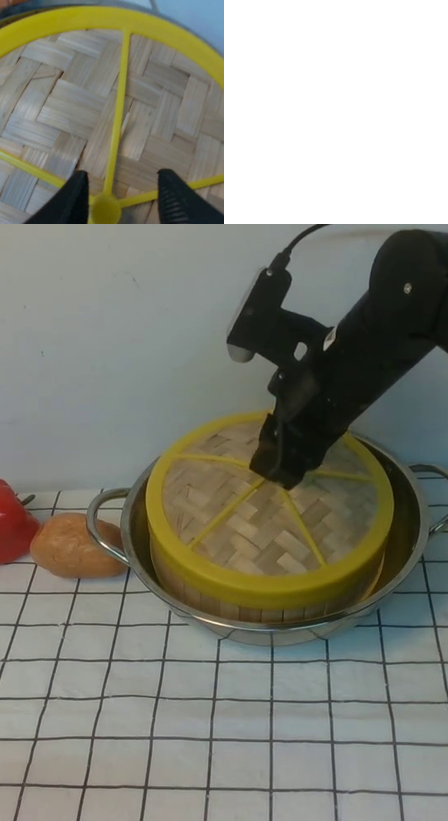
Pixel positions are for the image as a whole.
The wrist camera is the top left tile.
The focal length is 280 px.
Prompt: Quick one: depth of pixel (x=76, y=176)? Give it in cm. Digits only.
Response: 10.7

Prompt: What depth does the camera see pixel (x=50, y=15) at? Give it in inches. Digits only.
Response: 6.9

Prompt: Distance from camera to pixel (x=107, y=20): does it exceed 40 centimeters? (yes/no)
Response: No.

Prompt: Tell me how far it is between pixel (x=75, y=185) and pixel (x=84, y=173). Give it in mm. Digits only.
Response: 14

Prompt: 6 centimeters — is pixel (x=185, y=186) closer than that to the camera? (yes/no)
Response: No.

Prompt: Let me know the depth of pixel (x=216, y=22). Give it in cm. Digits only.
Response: 20.6

